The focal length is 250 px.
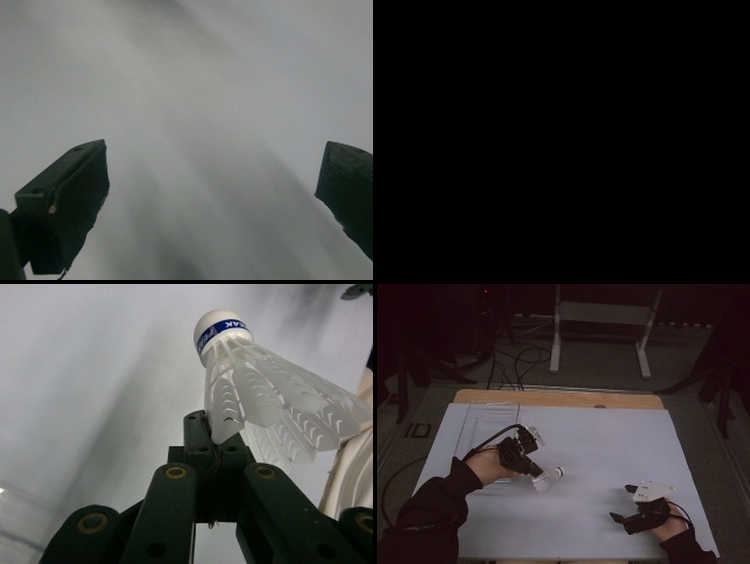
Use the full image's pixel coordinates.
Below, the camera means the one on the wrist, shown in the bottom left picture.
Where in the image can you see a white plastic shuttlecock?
(261, 395)

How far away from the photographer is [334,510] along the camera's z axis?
0.296 meters

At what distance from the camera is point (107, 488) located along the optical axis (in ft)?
0.713

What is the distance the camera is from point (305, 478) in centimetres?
25.6

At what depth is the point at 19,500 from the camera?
0.665ft

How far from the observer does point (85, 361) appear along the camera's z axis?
228 mm

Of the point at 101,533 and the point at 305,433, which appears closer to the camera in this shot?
the point at 101,533

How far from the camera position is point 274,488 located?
0.068 metres

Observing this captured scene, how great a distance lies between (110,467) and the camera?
22.0cm

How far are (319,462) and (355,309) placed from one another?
0.602 feet

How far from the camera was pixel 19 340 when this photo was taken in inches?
8.63

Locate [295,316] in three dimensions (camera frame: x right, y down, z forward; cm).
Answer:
(11.9, -11.8, 27.7)

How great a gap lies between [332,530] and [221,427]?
0.044 metres

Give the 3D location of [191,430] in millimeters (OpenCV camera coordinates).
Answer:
(2, 2, 98)

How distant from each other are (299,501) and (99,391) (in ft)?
0.661

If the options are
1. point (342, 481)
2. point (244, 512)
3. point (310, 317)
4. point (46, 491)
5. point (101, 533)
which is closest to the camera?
point (101, 533)

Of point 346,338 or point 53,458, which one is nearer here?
point 53,458
